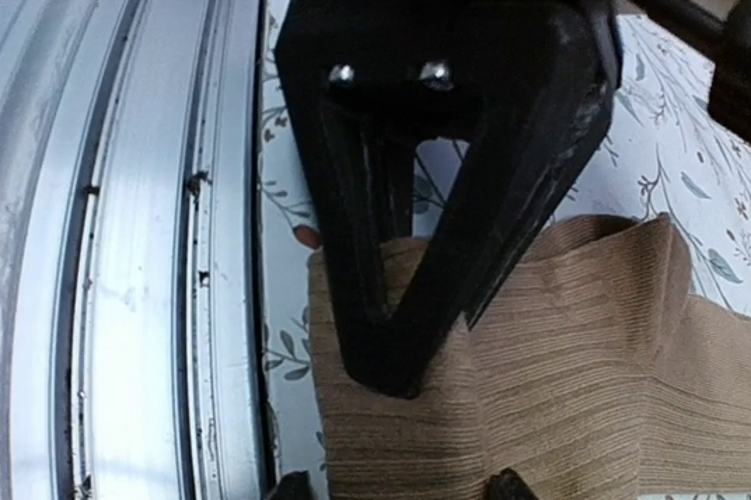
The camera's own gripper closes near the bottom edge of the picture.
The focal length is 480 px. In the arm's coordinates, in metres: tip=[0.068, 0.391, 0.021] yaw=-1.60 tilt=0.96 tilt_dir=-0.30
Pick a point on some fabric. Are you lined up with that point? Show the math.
Fabric: pixel (594, 369)
Going straight down, the gripper lands at: (399, 491)
Gap right in the image ≈ 0.059 m
Gap up in the image ≈ 0.029 m
Image right, in the arm's axes = (cos(yaw), sin(yaw)) = (cos(-1.60), sin(-1.60)) = (-0.029, -1.000)
Image up, in the arm's axes = (-sin(yaw), cos(yaw)) = (1.000, -0.029)
Move = gap right × image right + gap up × image up = 0.059 × (-0.029, -1.000) + 0.029 × (1.000, -0.029) = (0.027, -0.060) m
Goal = tip + move = (0.068, 0.391) + (0.027, -0.060) = (0.095, 0.331) m
Length of the move = √(0.027² + (-0.060)²) = 0.066 m
Lined up (within 0.02 m)? 0.066 ≥ 0.02, so no
